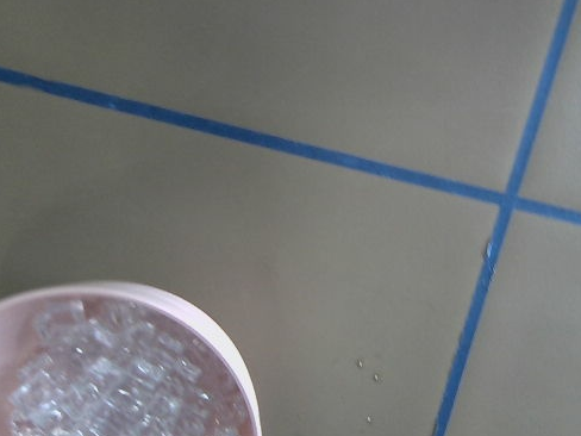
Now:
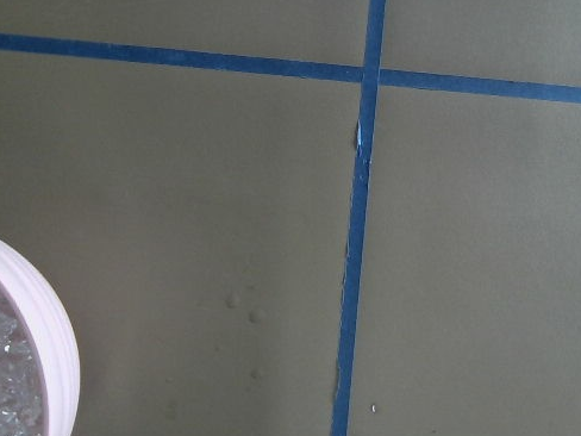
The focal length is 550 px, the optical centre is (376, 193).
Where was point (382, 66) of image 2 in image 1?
[520, 194]
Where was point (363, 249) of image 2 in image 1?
[474, 338]
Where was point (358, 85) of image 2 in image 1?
[497, 207]
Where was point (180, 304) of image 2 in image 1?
[321, 359]
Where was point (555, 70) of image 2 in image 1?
out of view
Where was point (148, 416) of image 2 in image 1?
out of view
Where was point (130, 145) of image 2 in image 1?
[300, 228]
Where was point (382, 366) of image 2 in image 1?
[471, 428]
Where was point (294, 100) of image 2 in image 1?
[442, 211]
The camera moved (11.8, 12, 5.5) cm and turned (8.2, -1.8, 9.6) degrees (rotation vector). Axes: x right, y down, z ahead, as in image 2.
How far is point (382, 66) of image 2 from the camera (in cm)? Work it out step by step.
In image 1: (520, 194)
Lens distortion: small
Without the rotation = (520, 194) rotated by (-8.2, 1.8, -9.6) degrees = (544, 247)
Disparity in y = 247 - 66 = 181 px
Pixels from centre = 247 - 193 = 54 px
Depth = (focal length × move down - pixels from centre × move ahead) / disparity = (550 × 12 - 54 × 5.5) / 181 = (6600 - 297) / 181 = 6303 / 181 = 34.8 cm
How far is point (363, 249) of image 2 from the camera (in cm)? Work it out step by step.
In image 1: (474, 338)
Lens distortion: small
Without the rotation = (474, 338) rotated by (-8.2, 1.8, -9.6) degrees = (528, 406)
Disparity in x = 528 - 363 = 165 px
Pixels from centre = 528 - 376 = 152 px
Depth = (focal length × move right - pixels from centre × move ahead) / disparity = (550 × 11.8 - 152 × 5.5) / 165 = (6490 - 836) / 165 = 5654 / 165 = 34.3 cm
